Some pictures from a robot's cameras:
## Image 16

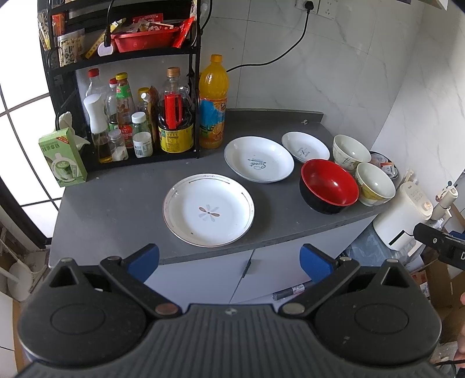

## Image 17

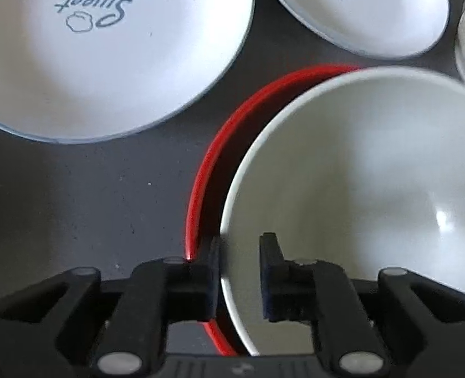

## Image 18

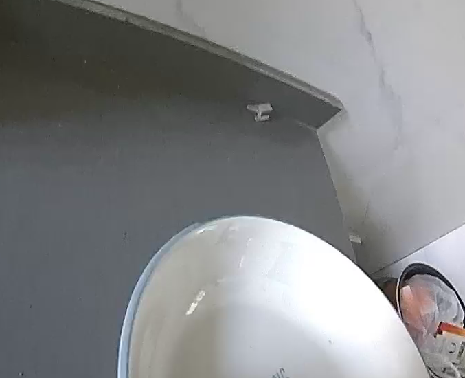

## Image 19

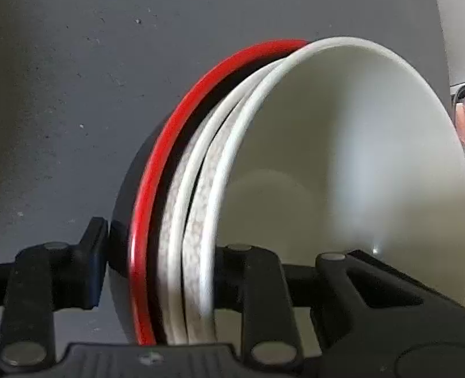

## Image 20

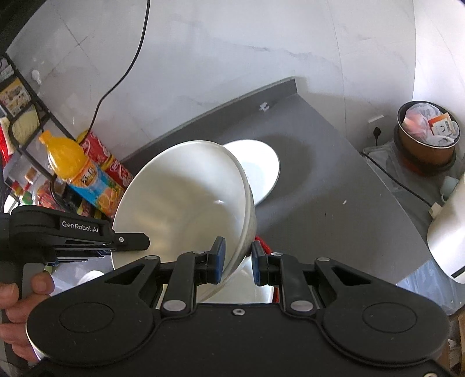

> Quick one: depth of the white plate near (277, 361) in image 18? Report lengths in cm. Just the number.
20.4
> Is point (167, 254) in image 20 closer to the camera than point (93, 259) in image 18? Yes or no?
yes
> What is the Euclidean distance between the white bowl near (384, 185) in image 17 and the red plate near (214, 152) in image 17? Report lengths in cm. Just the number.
8.8
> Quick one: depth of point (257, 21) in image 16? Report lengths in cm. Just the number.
52.7
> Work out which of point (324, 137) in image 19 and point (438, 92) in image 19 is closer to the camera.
point (324, 137) in image 19
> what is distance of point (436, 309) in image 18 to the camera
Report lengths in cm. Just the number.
84.3
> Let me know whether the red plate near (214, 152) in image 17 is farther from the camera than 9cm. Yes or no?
yes
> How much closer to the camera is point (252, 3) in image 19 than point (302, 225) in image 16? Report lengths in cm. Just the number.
23.9
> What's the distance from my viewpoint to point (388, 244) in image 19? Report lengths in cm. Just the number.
21.4
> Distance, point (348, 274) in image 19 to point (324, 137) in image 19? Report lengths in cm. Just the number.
11.2
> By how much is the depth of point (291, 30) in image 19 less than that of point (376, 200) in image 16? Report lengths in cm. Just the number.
23.8
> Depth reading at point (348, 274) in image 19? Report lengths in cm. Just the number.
9.8
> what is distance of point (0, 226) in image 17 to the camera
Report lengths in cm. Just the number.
21.3
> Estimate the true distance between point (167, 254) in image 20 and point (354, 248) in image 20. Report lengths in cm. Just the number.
24.2
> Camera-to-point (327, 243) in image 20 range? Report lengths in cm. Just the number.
28.4
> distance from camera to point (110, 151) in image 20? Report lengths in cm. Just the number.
52.3
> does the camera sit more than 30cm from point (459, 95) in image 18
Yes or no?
yes
